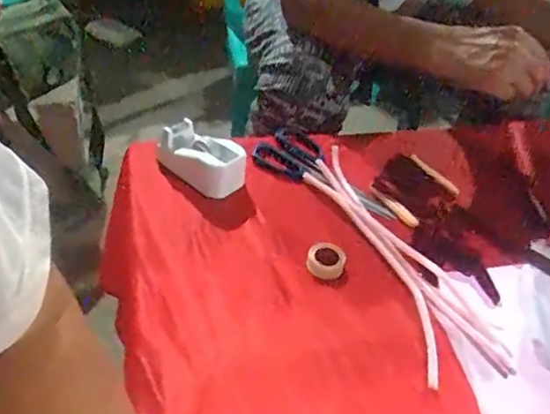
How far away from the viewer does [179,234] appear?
580 millimetres

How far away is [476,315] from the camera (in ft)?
1.655

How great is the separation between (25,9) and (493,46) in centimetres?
84.3

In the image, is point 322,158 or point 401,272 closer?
point 401,272

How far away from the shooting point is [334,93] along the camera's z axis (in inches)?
28.56

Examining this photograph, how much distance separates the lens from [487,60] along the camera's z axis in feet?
2.034

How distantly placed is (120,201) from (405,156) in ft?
1.070

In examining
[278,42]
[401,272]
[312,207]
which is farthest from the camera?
[278,42]

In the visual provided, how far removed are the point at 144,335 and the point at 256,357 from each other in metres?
0.095

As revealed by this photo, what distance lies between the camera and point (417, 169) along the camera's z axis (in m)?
0.650

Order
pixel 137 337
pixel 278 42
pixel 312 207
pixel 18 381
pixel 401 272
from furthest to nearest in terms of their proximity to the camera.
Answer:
pixel 278 42, pixel 312 207, pixel 401 272, pixel 137 337, pixel 18 381

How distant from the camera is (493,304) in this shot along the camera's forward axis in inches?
20.74

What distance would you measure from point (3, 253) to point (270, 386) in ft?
0.861

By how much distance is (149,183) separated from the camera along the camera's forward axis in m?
0.624

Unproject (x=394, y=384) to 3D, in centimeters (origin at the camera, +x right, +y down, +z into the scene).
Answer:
(9.7, 14.4, 46.7)

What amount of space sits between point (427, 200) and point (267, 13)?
0.439 metres

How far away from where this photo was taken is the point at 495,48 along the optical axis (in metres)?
0.596

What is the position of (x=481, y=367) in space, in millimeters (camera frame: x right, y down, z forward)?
(173, 134, 476)

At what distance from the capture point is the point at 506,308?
52.3cm

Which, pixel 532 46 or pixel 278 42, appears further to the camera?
pixel 278 42

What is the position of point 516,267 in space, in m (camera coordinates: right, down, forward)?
(0.242, 0.060, 0.565)

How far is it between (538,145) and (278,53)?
0.394m

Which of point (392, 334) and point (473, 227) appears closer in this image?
point (392, 334)
